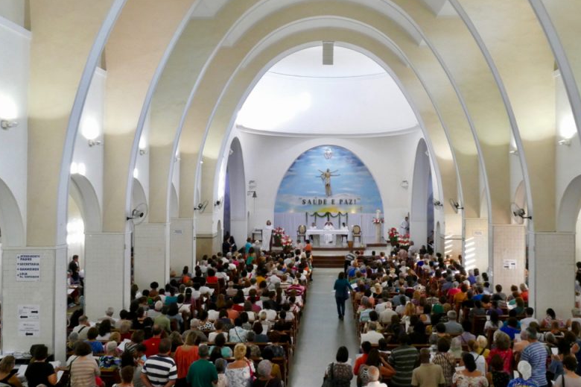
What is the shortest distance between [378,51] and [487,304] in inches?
483

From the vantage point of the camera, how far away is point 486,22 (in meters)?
11.3

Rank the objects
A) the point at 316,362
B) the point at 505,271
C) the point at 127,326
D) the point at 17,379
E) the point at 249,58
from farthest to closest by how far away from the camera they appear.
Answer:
the point at 249,58, the point at 505,271, the point at 316,362, the point at 127,326, the point at 17,379

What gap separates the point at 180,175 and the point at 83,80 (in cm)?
973

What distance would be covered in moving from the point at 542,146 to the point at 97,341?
8.84 meters

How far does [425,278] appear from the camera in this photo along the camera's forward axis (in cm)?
1688

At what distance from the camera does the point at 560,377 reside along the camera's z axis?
20.3 feet

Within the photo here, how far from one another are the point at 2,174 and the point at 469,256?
13.1 meters

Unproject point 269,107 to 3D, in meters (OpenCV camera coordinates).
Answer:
(-1.06, -4.32, 29.69)

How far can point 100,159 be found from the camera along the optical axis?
12241mm

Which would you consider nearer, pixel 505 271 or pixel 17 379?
pixel 17 379

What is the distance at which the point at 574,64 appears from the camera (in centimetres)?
816

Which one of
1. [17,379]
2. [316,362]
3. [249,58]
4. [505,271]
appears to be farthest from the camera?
[249,58]

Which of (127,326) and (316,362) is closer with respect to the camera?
(127,326)

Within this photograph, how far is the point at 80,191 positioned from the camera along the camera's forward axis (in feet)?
40.0

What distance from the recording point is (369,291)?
13.2 meters

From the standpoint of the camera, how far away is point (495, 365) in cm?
647

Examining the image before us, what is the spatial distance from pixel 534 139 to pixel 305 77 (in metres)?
19.0

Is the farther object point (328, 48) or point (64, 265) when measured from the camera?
point (328, 48)

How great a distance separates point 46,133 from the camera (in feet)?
30.0

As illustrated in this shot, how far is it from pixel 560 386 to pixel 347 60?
23120 mm

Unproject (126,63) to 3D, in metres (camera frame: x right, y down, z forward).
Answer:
(-3.32, -2.63, 12.10)

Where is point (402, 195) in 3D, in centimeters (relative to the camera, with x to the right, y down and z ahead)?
(573, 11, 2979)
